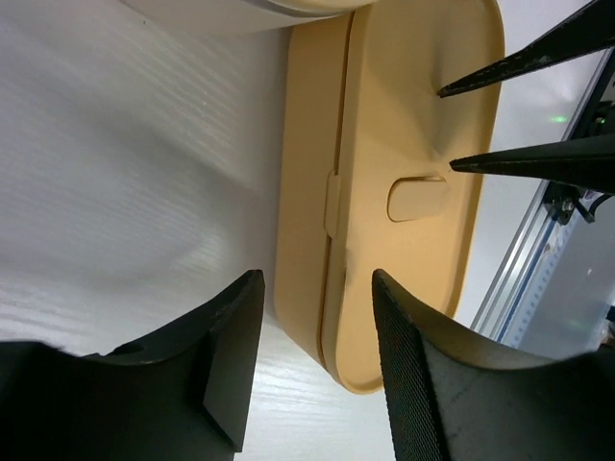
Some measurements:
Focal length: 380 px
> I'd like the distance from the camera to the spot at 548,161.
1. 0.063 m
2. 0.030 m
3. 0.014 m
4. 0.133 m
4
> I'd like the distance from the camera to the spot at 475,291.
1. 0.531 m
2. 0.819 m
3. 0.344 m
4. 1.263 m
3
> I'd like the distance from the camera to the spot at 218,143.
1. 0.102 m
2. 0.154 m
2
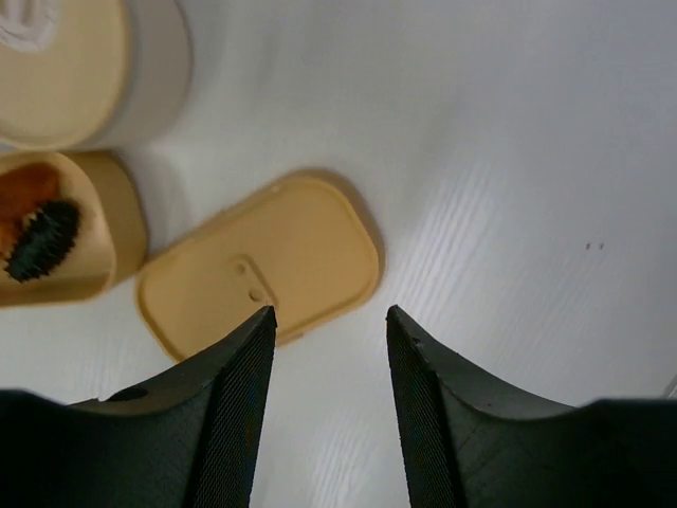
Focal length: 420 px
> I'd like the distance from the camera to the spot at 238,235.
1. 0.195 m
2. 0.400 m
3. 0.280 m
3
> I'd like the distance from the camera to the spot at 468,362.
1. 0.265 m
2. 0.094 m
3. 0.158 m
4. 0.446 m
2
> I'd like the distance from the camera to the spot at 310,20.
1. 0.240 m
2. 0.444 m
1
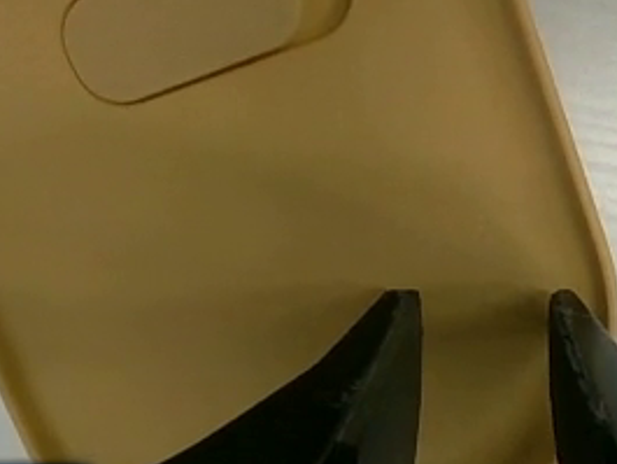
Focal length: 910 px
> I'd like the distance from the camera to the spot at 385,45.
1. 0.087 m
2. 0.139 m
2
> I'd like the distance from the camera to the spot at 138,211.
1. 0.088 m
2. 0.152 m
2
> I'd like the distance from the camera to the spot at 392,227.
1. 0.222 m
2. 0.145 m
3. 0.095 m
4. 0.338 m
2
